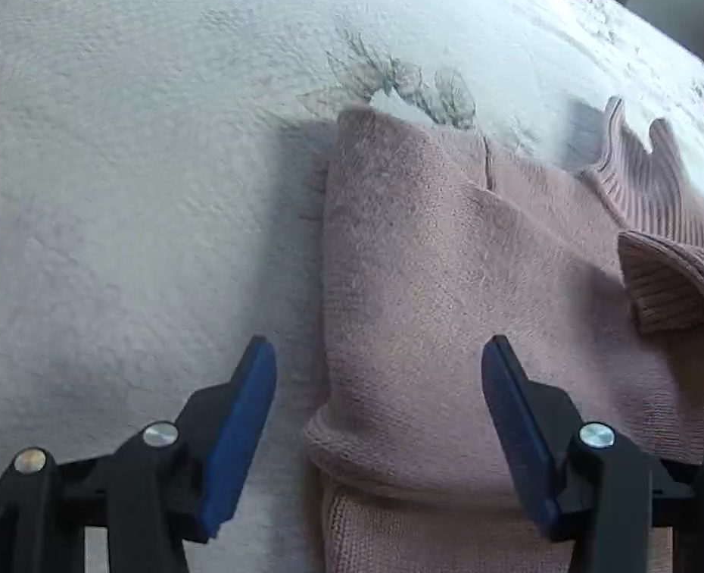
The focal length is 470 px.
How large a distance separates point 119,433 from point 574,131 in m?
0.365

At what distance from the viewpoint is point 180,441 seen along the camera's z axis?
0.258 feet

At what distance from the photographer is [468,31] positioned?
33.4cm

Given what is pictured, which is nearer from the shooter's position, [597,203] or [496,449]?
[496,449]

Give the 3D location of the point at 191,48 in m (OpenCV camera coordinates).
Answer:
(-0.084, -0.118, 0.205)

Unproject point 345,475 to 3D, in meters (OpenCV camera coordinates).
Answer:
(-0.003, 0.059, 0.137)

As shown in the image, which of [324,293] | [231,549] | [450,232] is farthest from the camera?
[450,232]

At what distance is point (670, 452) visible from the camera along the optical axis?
0.584 feet

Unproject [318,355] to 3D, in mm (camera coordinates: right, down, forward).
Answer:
(-12, 25, 168)

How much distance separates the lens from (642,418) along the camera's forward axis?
7.46 inches

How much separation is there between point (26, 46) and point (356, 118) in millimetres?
179

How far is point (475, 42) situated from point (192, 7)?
0.748 ft

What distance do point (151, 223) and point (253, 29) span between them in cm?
13.6

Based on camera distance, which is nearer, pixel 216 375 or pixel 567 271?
pixel 216 375

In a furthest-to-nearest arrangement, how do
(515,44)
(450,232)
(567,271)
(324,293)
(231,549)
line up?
(515,44), (567,271), (450,232), (324,293), (231,549)

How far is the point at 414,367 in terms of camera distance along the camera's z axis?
0.163 metres

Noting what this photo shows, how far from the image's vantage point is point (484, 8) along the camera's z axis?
0.387 metres

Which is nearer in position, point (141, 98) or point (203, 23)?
point (141, 98)

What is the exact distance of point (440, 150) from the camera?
0.212 m

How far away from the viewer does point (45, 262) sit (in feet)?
0.460

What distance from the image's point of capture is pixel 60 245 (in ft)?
0.475

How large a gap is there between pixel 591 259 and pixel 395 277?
14.5 cm

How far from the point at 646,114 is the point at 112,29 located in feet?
1.775
